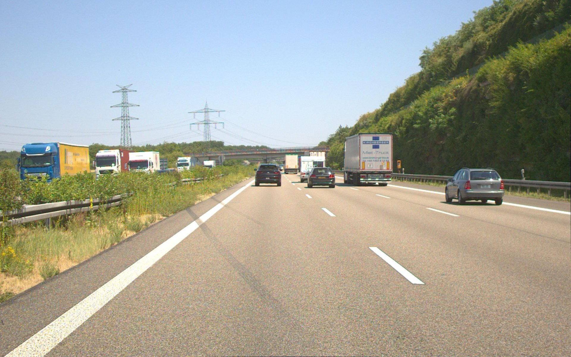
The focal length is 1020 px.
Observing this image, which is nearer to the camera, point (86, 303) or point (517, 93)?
point (86, 303)

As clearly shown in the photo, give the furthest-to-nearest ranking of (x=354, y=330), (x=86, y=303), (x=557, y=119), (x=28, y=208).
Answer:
(x=557, y=119), (x=28, y=208), (x=86, y=303), (x=354, y=330)

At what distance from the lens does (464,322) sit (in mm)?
9934

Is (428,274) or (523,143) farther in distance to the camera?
(523,143)

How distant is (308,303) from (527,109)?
194ft

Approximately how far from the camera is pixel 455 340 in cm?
903

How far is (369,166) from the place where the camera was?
7624cm

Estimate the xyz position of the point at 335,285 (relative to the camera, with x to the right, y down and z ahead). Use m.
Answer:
(0.66, 1.40, 13.04)

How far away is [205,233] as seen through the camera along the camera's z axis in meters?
22.6

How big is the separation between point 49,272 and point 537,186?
42.0 m

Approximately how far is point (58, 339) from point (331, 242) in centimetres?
1177

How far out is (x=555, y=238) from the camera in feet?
70.9

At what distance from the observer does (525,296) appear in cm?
1202

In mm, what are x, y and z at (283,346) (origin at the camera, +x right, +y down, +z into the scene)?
(-3, 1446, 8667)

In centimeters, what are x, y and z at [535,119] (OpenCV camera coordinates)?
(1593, -348, 6455)

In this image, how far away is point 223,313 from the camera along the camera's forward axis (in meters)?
10.5

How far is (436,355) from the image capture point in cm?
825

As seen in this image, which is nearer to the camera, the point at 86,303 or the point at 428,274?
the point at 86,303

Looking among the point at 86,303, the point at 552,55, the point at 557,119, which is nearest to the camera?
the point at 86,303

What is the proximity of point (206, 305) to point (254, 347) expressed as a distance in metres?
2.60

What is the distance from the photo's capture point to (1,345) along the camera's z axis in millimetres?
8618

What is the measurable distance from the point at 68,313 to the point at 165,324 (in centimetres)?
126

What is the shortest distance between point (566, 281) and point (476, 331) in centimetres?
449
